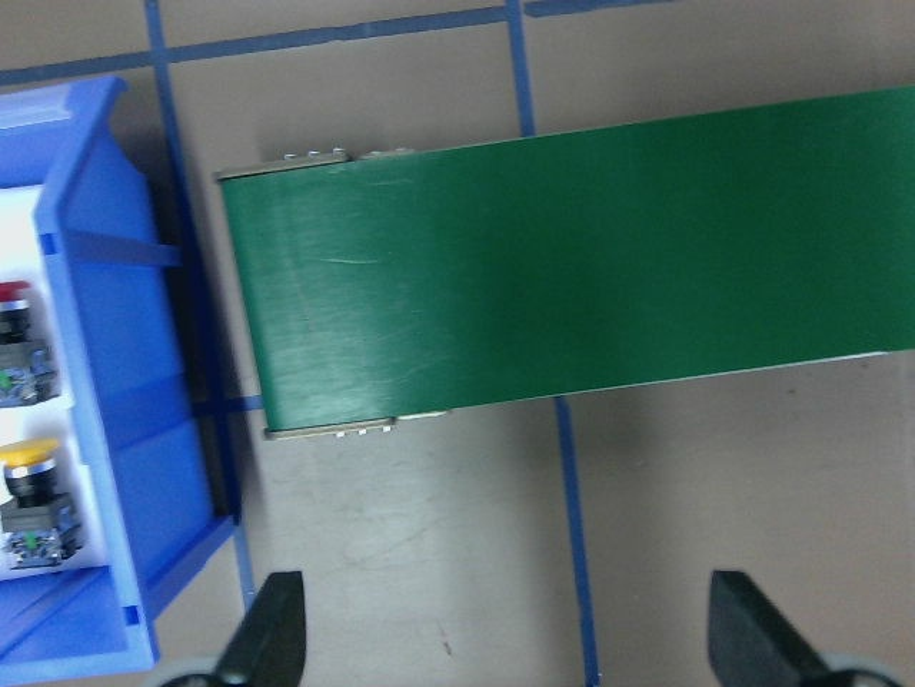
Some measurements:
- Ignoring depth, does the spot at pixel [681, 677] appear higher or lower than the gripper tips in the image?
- Lower.
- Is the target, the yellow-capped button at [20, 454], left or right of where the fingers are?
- Left.
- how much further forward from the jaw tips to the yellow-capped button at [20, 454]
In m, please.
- Approximately 0.248m.
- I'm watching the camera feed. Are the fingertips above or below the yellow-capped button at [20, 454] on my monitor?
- Below.
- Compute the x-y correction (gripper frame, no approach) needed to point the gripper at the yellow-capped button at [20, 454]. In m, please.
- Left by 0.290m; down by 0.039m.
